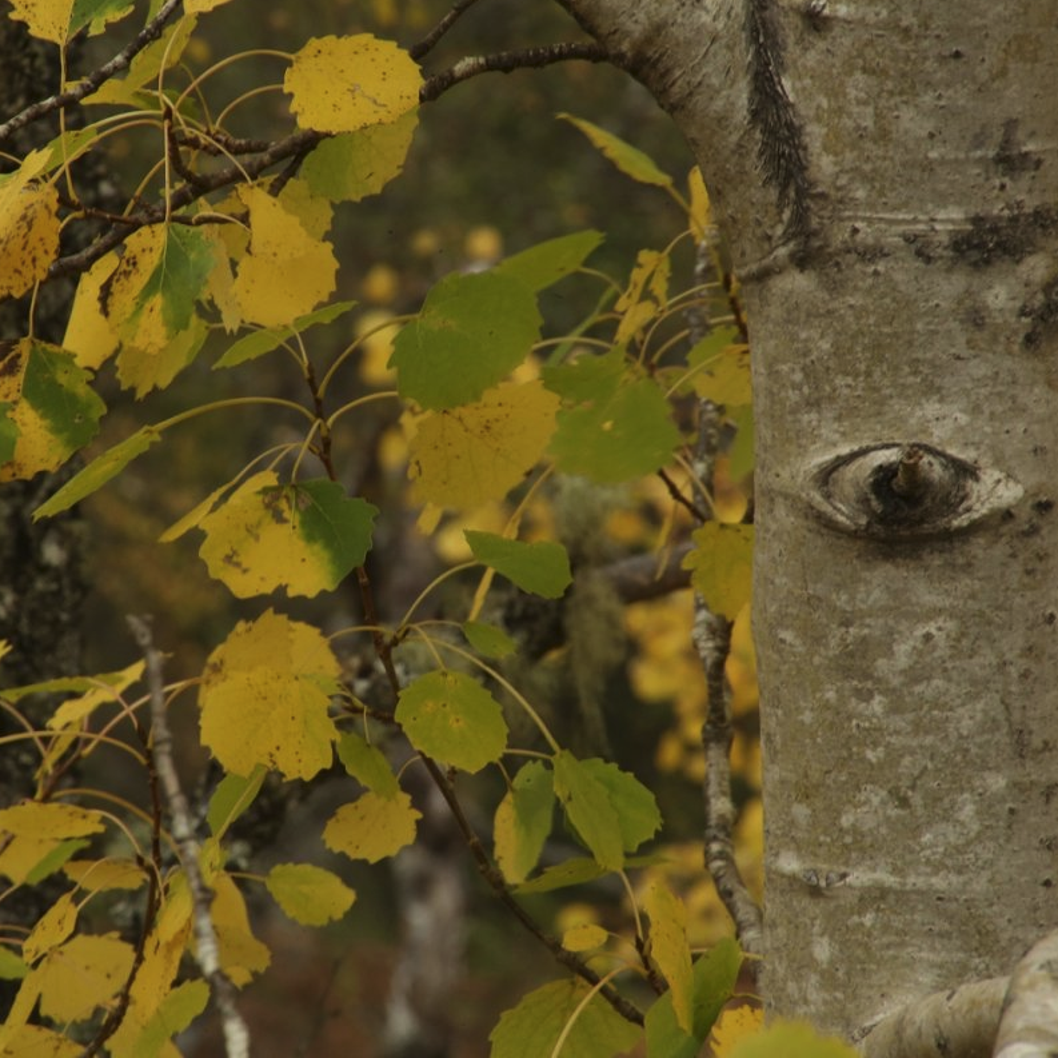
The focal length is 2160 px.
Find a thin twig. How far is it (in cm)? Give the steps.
Pixel: (714, 667)
Opposite edges: (701, 246), (746, 950)
Size in pixels = sqrt((746 - 701)^2 + (950 - 246)^2) = 705 px
Physical size ≈ 28.3 cm
Distance from the camera = focal length * physical size / size in pixels = 2160 * 28.3 / 705 = 86.7 cm
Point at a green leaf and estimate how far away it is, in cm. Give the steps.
Pixel: (466, 338)
Opposite edges: (400, 392), (529, 287)
Size in pixels = sqrt((529 - 400)^2 + (392 - 287)^2) = 166 px
Physical size ≈ 5.6 cm
Distance from the camera = focal length * physical size / size in pixels = 2160 * 5.6 / 166 = 72.9 cm
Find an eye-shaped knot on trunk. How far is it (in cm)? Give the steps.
Pixel: (906, 492)
Opposite edges: (810, 490), (1025, 492)
Size in pixels = sqrt((1025 - 810)^2 + (492 - 490)^2) = 215 px
Physical size ≈ 6.4 cm
Distance from the camera = focal length * physical size / size in pixels = 2160 * 6.4 / 215 = 64.3 cm
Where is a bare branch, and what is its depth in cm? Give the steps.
Pixel: (512, 63)
Opposite edges: (420, 86), (602, 47)
Size in pixels = sqrt((602 - 420)^2 + (86 - 47)^2) = 186 px
Physical size ≈ 6.2 cm
Distance from the camera = focal length * physical size / size in pixels = 2160 * 6.2 / 186 = 72.0 cm
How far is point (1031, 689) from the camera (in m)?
0.64
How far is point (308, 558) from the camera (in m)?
0.72
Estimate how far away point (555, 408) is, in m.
0.79
